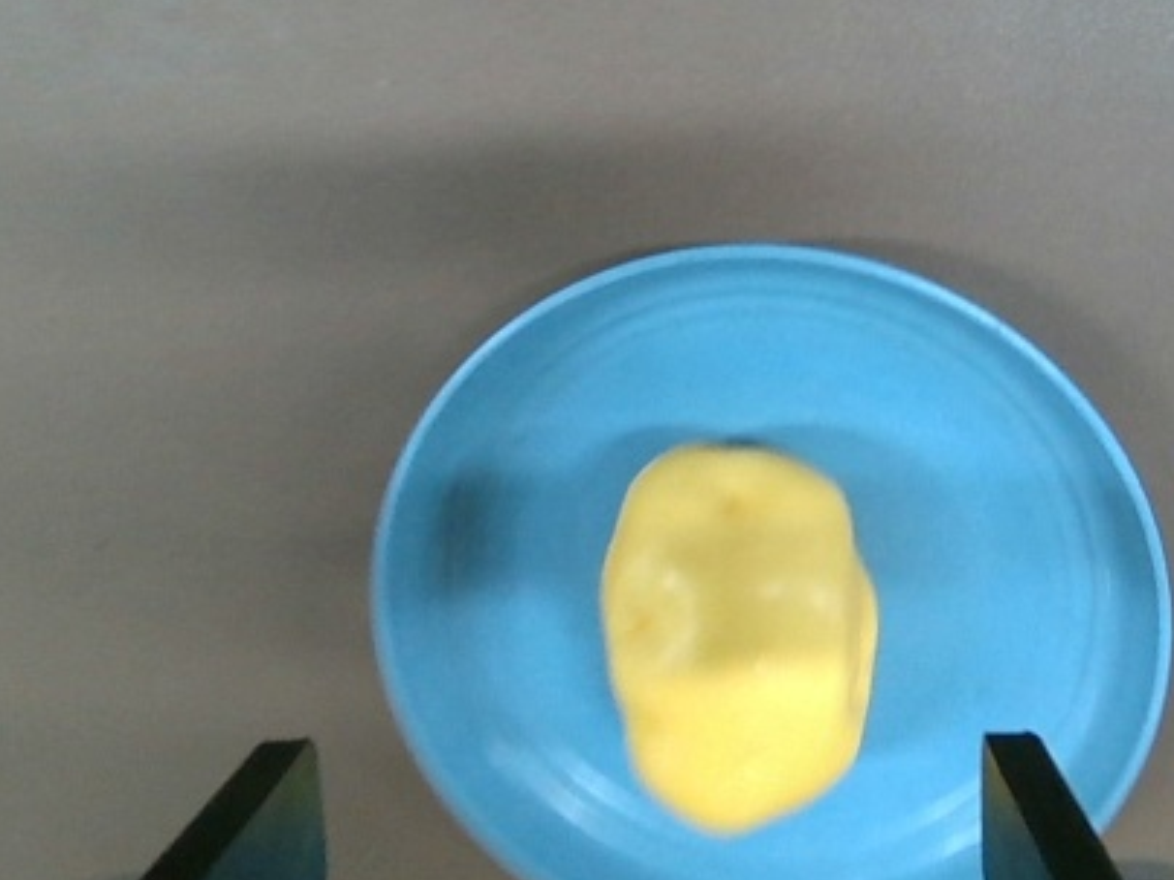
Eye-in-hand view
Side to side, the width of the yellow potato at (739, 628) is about six centimetres.
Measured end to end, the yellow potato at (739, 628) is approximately nine centimetres.
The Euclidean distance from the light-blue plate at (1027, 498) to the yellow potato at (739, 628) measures eight centimetres.
